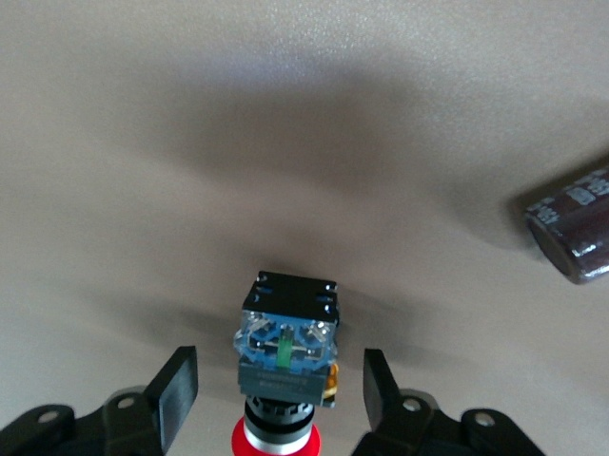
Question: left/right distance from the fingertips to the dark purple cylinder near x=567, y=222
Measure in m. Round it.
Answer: 0.09 meters right, more or less.

